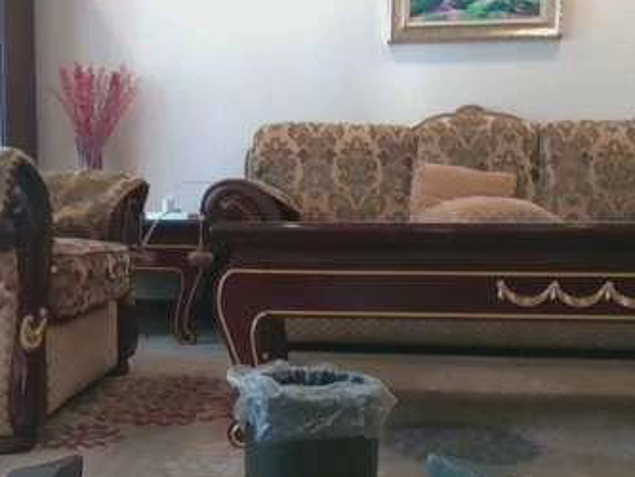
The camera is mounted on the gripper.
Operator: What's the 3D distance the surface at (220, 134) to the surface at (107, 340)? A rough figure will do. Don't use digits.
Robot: one hundred seventy-seven centimetres
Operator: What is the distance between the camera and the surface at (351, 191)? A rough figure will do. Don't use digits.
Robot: three hundred forty-two centimetres
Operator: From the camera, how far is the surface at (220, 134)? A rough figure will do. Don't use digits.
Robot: three hundred seventy-three centimetres
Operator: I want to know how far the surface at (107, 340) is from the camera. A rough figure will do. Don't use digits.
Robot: two hundred seventeen centimetres
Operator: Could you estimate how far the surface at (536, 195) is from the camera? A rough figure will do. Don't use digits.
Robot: three hundred forty-three centimetres
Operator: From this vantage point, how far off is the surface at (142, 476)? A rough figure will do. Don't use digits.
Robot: one hundred forty-four centimetres
